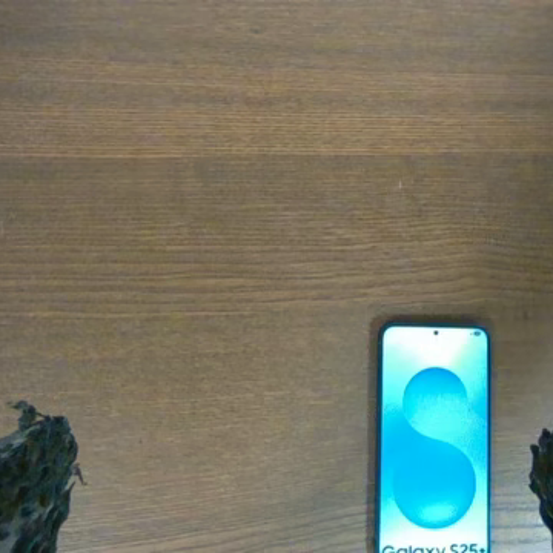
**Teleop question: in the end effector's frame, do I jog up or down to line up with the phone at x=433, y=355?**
Move the gripper down.

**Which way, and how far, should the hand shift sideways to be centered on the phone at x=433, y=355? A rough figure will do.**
80 mm right, approximately.

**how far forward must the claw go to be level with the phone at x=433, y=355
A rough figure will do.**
Looks like 204 mm.

